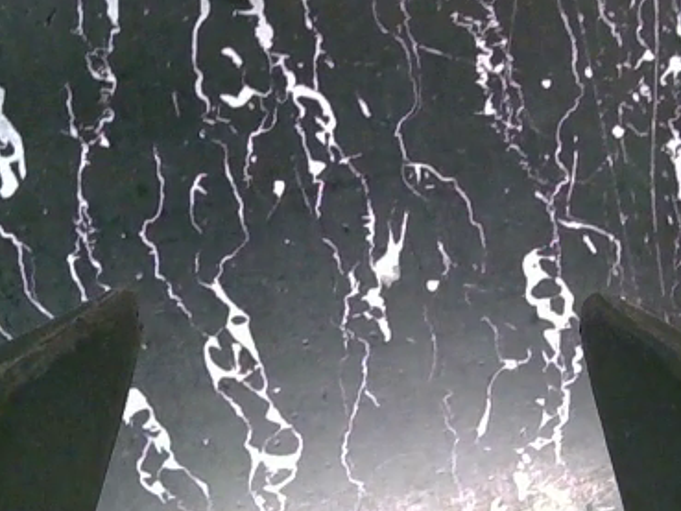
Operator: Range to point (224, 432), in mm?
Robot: 343 millimetres
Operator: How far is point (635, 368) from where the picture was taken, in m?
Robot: 0.120 metres
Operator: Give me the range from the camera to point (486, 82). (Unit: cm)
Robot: 37.5 centimetres
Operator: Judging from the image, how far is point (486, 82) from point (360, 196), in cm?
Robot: 9.2 centimetres
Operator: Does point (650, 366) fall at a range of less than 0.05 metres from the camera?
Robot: nope
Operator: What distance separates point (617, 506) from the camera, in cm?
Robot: 38.0 centimetres
